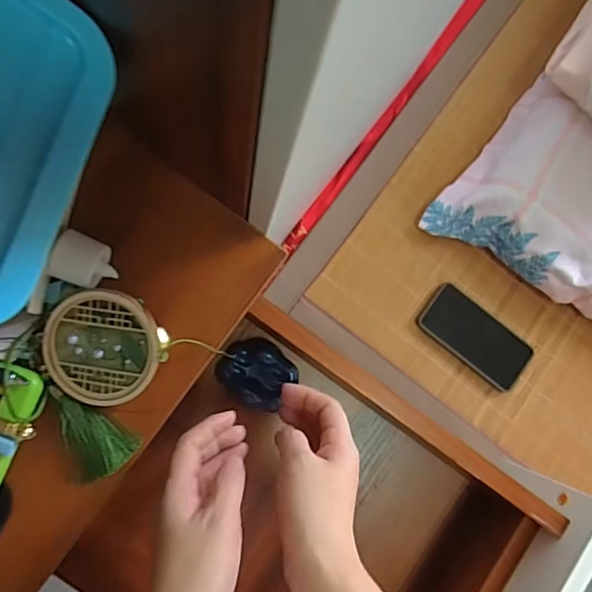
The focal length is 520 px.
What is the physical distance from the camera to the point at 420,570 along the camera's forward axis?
556 mm

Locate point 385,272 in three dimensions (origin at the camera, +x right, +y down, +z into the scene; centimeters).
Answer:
(12.8, -3.4, 74.6)

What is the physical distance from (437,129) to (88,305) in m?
0.608

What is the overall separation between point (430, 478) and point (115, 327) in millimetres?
390

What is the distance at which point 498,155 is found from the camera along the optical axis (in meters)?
0.753

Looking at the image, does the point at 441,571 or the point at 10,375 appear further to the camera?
the point at 441,571

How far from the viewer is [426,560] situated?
55.8 cm

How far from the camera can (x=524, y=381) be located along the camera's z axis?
2.495 feet

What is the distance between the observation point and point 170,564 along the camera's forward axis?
30.2cm

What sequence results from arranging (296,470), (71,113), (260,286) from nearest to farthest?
1. (71,113)
2. (296,470)
3. (260,286)

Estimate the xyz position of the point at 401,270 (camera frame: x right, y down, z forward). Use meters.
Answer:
(0.153, -0.037, 0.751)

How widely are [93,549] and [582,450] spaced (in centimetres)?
67.4

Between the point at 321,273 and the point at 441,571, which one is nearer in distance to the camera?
the point at 441,571

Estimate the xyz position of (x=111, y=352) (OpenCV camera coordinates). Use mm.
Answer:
(-130, 40, 365)

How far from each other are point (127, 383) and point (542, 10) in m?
0.883

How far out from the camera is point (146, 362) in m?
0.361

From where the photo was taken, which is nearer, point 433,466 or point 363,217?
point 433,466

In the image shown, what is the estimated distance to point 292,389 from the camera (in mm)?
410

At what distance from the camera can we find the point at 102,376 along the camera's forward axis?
1.202 ft

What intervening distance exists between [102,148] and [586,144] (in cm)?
64.4

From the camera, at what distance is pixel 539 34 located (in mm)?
837

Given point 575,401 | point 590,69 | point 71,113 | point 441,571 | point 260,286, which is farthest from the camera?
point 575,401

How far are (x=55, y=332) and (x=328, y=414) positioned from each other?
0.203m
